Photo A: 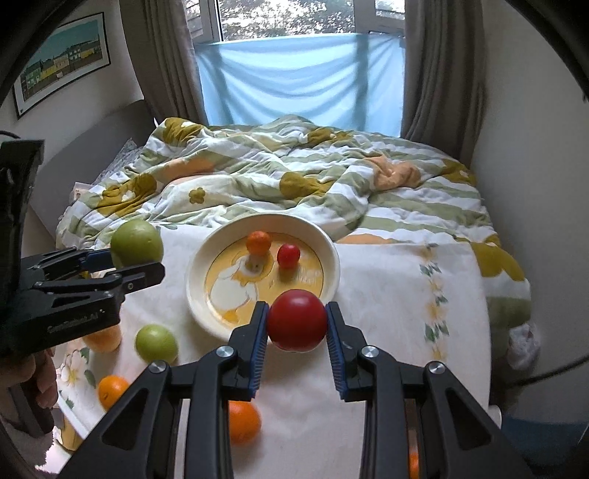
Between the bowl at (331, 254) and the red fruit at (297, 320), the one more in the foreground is the red fruit.
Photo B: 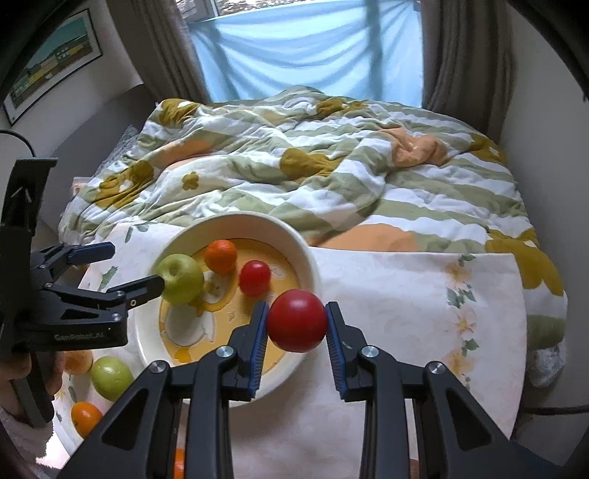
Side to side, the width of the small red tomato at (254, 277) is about 3.0cm.
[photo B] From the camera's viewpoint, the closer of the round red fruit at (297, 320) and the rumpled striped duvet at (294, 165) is the round red fruit.
